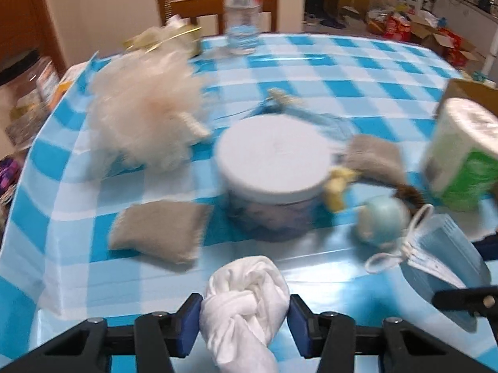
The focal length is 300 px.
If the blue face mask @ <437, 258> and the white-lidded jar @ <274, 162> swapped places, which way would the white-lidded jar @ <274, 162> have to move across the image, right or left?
right

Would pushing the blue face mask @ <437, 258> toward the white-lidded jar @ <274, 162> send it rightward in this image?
no

